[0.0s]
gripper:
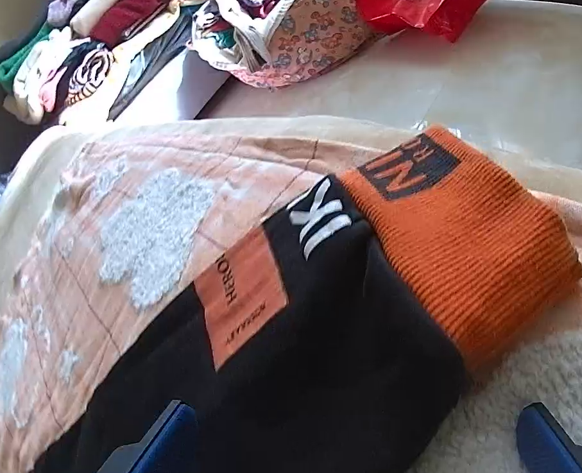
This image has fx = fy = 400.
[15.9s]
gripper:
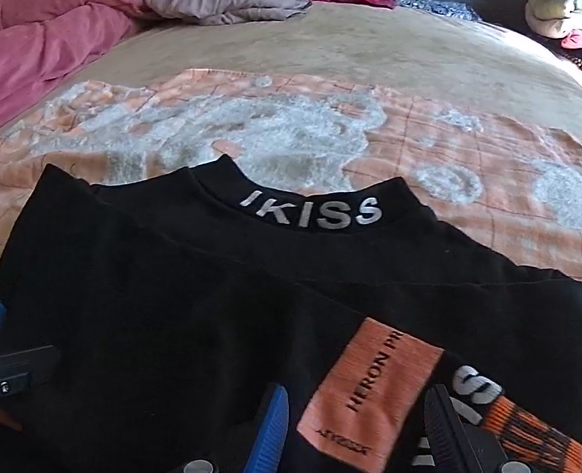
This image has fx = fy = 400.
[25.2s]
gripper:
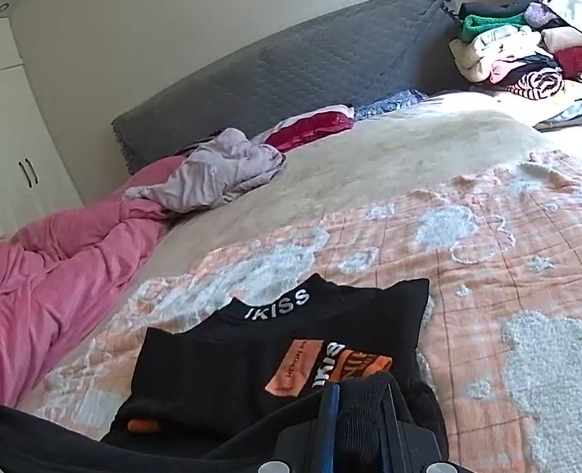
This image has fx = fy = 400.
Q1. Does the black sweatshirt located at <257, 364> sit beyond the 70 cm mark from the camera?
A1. No

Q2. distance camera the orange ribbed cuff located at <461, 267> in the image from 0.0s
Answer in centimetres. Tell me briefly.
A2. 9.1 cm.

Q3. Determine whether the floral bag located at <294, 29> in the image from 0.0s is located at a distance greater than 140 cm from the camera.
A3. No

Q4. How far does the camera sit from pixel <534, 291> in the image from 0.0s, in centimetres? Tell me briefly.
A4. Maybe 8.2 cm.

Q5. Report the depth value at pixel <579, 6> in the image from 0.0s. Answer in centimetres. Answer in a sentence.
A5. Its depth is about 78.3 cm.

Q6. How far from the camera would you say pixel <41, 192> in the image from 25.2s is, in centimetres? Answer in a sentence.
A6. The camera is 256.7 cm from pixel <41, 192> in the image from 25.2s.

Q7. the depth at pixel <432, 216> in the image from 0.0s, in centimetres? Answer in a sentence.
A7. It's 10.5 cm away.

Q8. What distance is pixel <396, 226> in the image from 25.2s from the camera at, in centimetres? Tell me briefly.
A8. Roughly 61.6 cm from the viewpoint.

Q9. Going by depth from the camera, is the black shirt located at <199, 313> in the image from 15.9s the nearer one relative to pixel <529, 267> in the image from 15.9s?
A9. Yes

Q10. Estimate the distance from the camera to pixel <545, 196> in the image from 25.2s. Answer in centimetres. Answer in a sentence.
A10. It's 49.0 cm away.

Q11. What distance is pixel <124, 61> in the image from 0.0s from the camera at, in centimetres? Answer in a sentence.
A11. The depth is 122.9 cm.

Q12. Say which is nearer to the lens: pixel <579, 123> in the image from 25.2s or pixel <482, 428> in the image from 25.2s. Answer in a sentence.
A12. Pretty sure it's pixel <482, 428> in the image from 25.2s.

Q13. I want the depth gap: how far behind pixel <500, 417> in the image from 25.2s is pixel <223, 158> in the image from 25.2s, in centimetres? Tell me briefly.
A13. Around 113.6 cm, I think.

